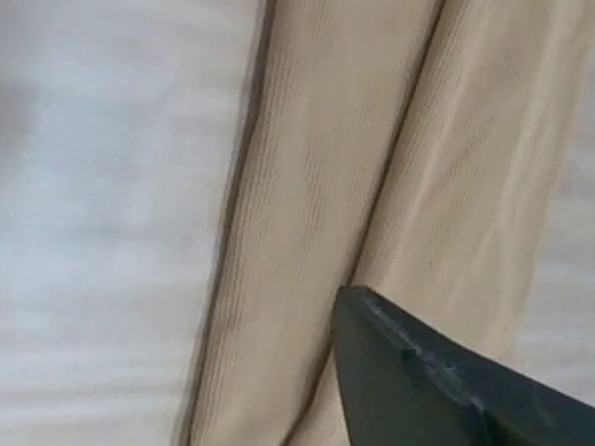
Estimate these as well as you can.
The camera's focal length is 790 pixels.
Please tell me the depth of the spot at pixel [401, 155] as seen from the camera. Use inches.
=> I'd estimate 10.8 inches.
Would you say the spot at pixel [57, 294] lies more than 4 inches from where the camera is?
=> Yes.
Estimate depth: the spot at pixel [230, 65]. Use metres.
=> About 0.222 metres from the camera.
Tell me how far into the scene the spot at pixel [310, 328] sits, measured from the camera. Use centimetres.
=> It's 27.2 centimetres away.
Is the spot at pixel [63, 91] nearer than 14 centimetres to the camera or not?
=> No.
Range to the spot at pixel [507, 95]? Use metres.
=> It's roughly 0.298 metres from the lens.
